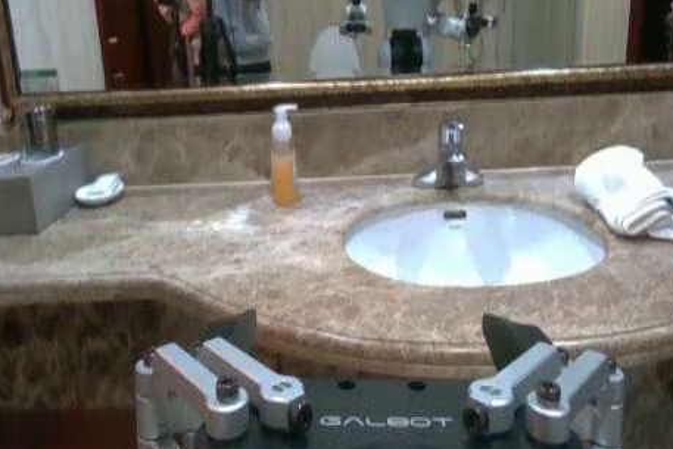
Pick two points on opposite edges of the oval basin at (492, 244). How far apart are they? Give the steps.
Real size ≈ 35.8 cm
Edges: (345, 250), (598, 240)
Size in pixels = √((598 - 345)² + (250 - 240)²) = 253 px
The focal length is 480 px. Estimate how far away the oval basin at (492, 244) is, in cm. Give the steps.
Distance from the camera = focal length · real size / size in pixels = 480 · 35.8 / 253 = 67.9 cm
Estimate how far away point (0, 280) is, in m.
0.648
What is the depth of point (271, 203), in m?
0.838
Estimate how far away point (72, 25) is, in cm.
126.9
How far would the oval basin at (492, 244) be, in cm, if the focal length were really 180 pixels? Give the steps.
Distance from the camera = focal length · real size / size in pixels = 180 · 35.8 / 253 = 25.5 cm
